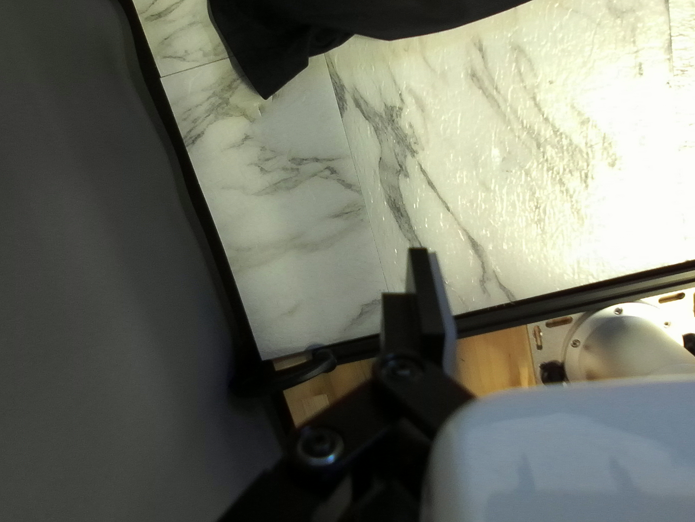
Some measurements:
In terms of depth, which comes first from the camera: point (171, 102) or point (569, 466)?
=> Point (569, 466)
Need depth of point (312, 219) from the camera.
=> Roughly 54.2 cm
Who is nearer to the camera, point (477, 497) or point (675, 356)?
=> Point (477, 497)
Depth reading at point (673, 175)?
=> Roughly 50.9 cm
